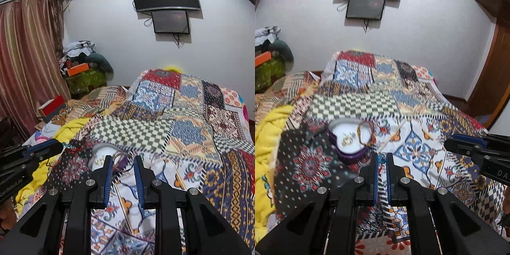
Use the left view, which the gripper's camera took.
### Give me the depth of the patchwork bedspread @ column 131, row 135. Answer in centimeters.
Around 36 centimeters

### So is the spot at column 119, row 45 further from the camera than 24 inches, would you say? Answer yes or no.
Yes

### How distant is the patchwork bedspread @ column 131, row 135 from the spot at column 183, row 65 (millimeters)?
Around 1288 millimeters

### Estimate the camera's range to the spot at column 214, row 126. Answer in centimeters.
Around 43 centimeters

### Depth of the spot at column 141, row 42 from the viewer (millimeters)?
Around 1215 millimeters

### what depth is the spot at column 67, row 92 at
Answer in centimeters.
Around 163 centimeters

